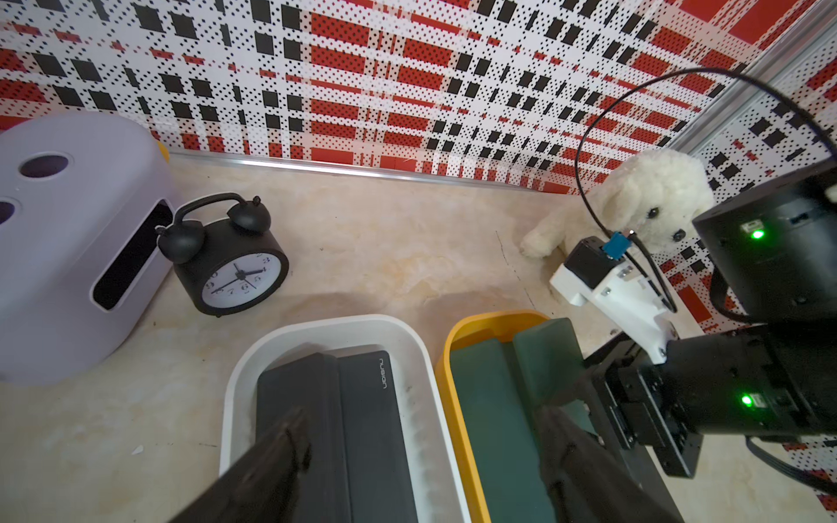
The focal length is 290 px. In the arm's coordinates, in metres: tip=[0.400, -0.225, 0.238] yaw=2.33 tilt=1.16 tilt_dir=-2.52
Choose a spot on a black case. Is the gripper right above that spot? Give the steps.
Black case: pixel (376, 454)
Going straight down, the gripper lands at: (351, 472)
Gap right in the image ≈ 0.020 m
Gap up in the image ≈ 0.013 m
Image right, in the arm's axes = (cos(yaw), sin(yaw)) = (cos(2.33), sin(2.33)) = (-0.688, 0.725)
Image up, in the arm's axes = (-sin(yaw), cos(yaw)) = (-0.725, -0.688)
Move = gap right × image right + gap up × image up = 0.020 × (-0.688, 0.725) + 0.013 × (-0.725, -0.688) = (-0.023, 0.006) m
New position = tip + move = (0.400, -0.225) + (-0.023, 0.006) = (0.377, -0.219) m
Distance to move = √((-0.023)² + 0.006²) = 0.024 m
Lined up (within 0.02 m)? 0.024 ≥ 0.02, so no
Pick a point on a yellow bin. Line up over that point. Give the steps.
Yellow bin: pixel (481, 327)
Going straight down, the gripper lands at: (351, 472)
Gap right in the image ≈ 0.122 m
Gap up in the image ≈ 0.126 m
Image right, in the arm's axes = (cos(yaw), sin(yaw)) = (cos(2.33), sin(2.33)) = (-0.688, 0.725)
Image up, in the arm's axes = (-sin(yaw), cos(yaw)) = (-0.725, -0.688)
Move = gap right × image right + gap up × image up = 0.122 × (-0.688, 0.725) + 0.126 × (-0.725, -0.688) = (-0.175, 0.002) m
New position = tip + move = (0.400, -0.225) + (-0.175, 0.002) = (0.225, -0.223) m
Distance to move = √((-0.175)² + 0.002²) = 0.175 m
Lined up before moving (within 0.02 m)? 0.175 ≥ 0.02, so no
